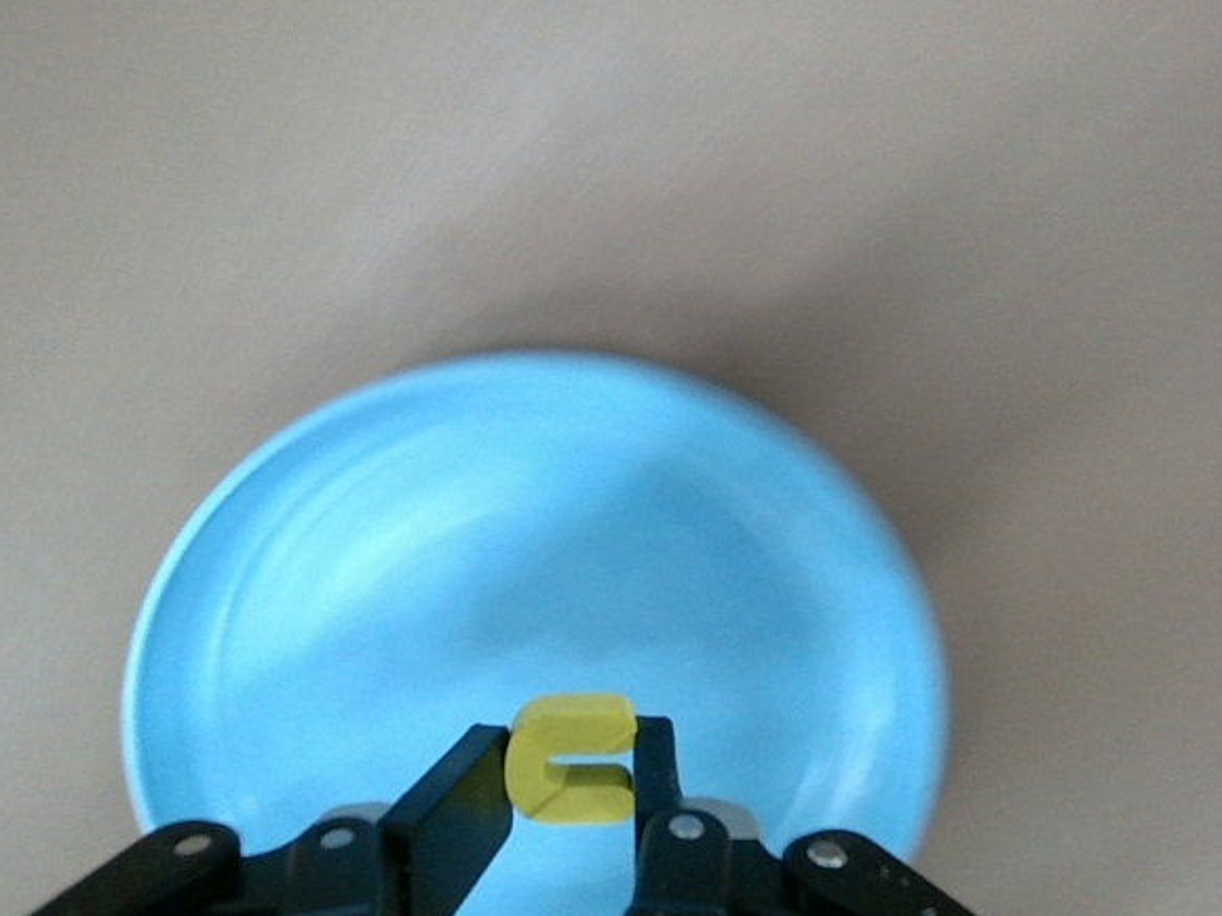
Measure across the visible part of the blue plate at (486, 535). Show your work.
Real size: about 18.2 cm
Opposite edges: (147, 600), (926, 605)
Size in pixels = sqrt((926 - 147)^2 + (605 - 600)^2) = 779 px
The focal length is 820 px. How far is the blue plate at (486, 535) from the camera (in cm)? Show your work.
Depth = focal length * real size / size in pixels = 820 * 18.2 / 779 = 19.2 cm
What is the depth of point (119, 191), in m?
0.184
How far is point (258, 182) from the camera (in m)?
0.185
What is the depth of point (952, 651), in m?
0.219
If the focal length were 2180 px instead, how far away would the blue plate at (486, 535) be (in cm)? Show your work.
Depth = focal length * real size / size in pixels = 2180 * 18.2 / 779 = 50.9 cm
